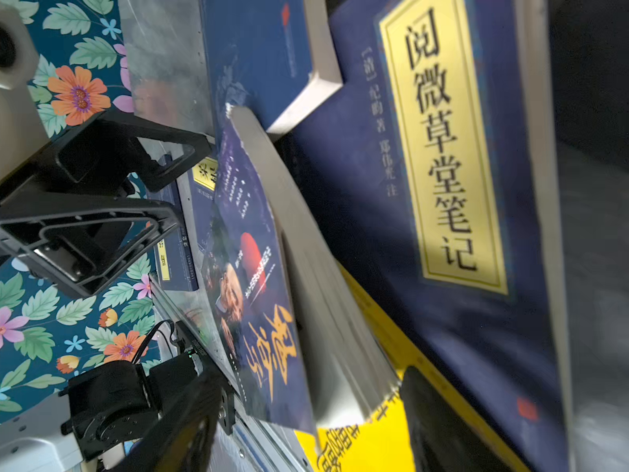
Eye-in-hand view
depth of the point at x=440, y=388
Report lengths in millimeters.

109 mm

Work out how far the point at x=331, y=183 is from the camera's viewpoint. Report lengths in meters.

0.13 m

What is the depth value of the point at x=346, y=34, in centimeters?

10 cm

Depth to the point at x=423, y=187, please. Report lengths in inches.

4 in

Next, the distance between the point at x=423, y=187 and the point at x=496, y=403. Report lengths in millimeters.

80 mm

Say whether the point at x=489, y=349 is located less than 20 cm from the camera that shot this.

yes

